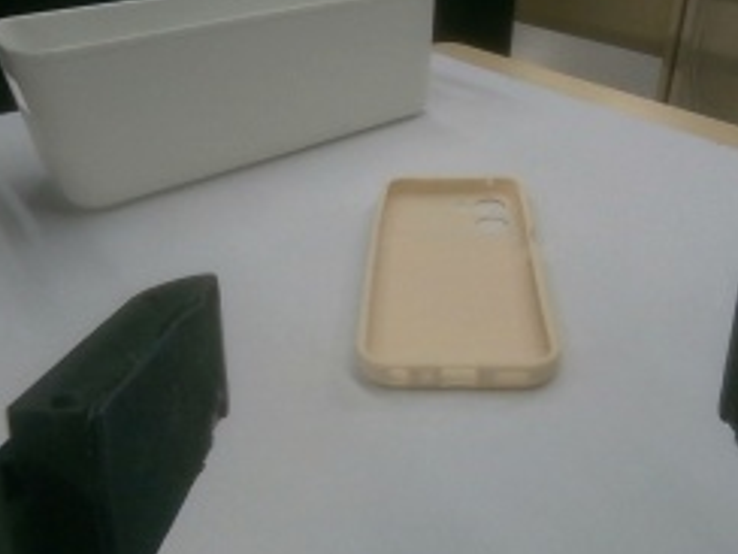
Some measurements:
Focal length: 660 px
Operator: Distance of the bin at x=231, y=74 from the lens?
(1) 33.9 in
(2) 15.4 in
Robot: (2) 15.4 in
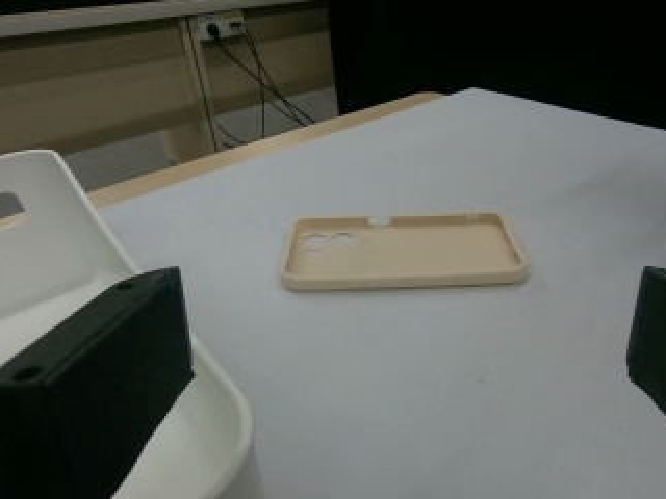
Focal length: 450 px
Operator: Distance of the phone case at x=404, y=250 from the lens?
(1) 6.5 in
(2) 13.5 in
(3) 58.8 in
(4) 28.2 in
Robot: (2) 13.5 in
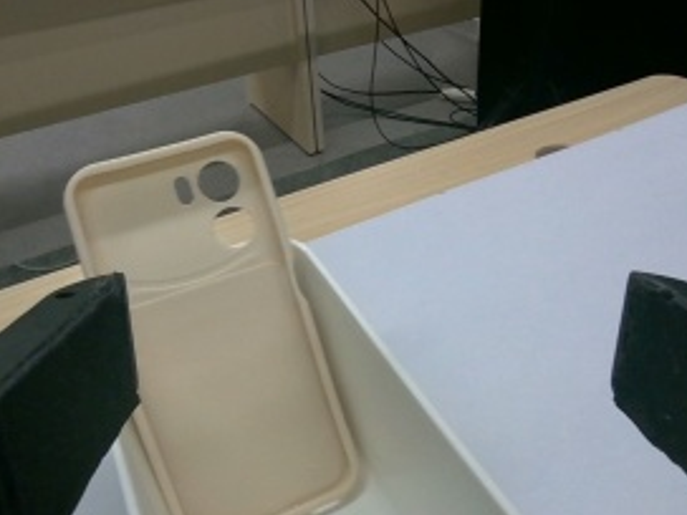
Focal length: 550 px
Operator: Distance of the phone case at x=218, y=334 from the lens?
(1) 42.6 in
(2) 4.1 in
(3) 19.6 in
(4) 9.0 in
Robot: (4) 9.0 in
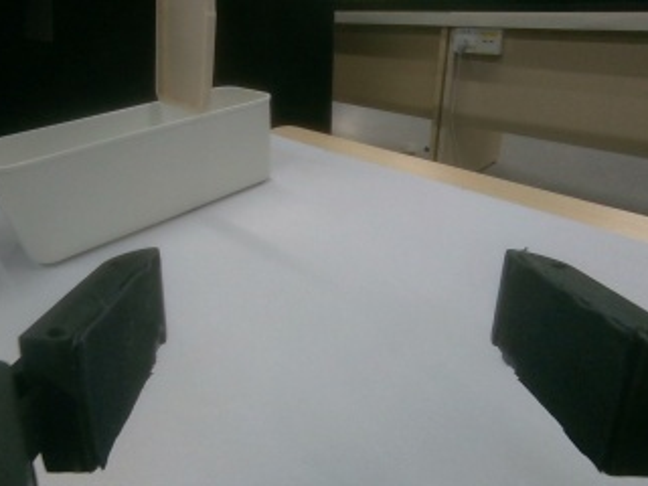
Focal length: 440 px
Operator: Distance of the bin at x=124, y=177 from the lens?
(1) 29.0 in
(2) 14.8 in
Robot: (2) 14.8 in
